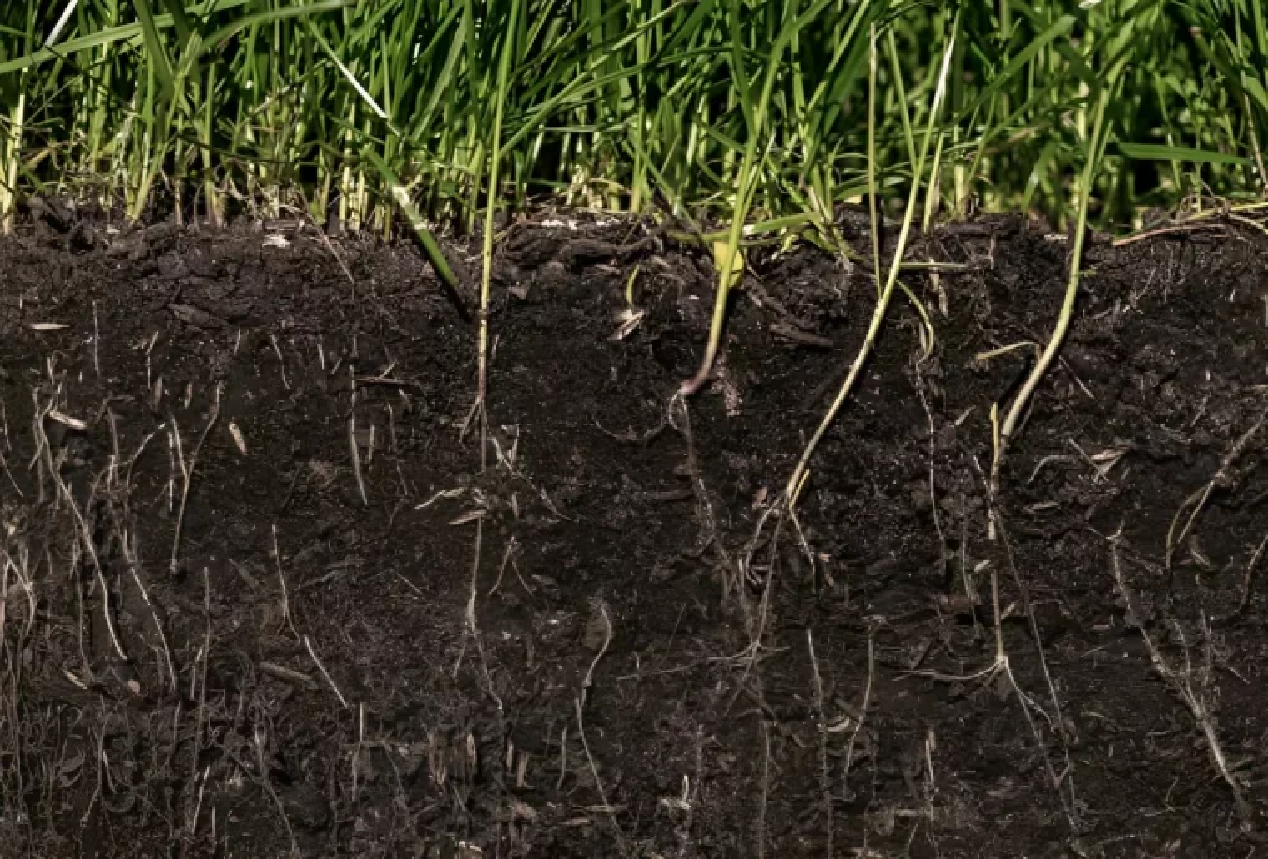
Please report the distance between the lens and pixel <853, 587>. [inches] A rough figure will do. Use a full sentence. Pixel <853, 587> sits 13 inches from the camera.
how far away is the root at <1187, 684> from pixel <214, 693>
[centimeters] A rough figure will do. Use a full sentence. The real-world distance between pixel <214, 693> and the root at <1187, 684> is approximately 19 centimeters.
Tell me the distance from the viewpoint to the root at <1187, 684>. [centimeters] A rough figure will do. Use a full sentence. The distance from the camera to the root at <1187, 684> is 33 centimeters.
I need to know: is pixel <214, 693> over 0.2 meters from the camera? yes
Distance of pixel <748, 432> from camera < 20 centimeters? no
